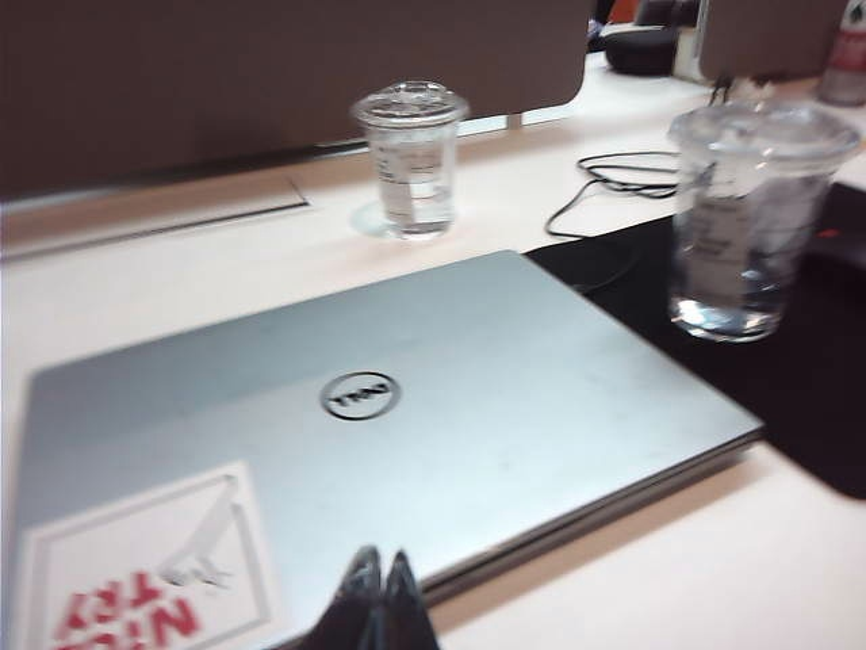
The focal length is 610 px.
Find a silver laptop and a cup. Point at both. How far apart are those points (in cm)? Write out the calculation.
Silver laptop: at (458, 413), depth ≈ 31.5 cm
Cup: at (759, 161), depth ≈ 31.4 cm
Offset in the image plane ≈ 20.0 cm
Depth offset = 31.5 − 31.4 = 0.1 cm
Total distance = √(offset in the image plane² + depth offset²) = √(20.0² + 0.1²) = 20.0 cm
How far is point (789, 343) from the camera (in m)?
0.376
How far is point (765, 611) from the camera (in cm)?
23.6
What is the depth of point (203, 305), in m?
0.456
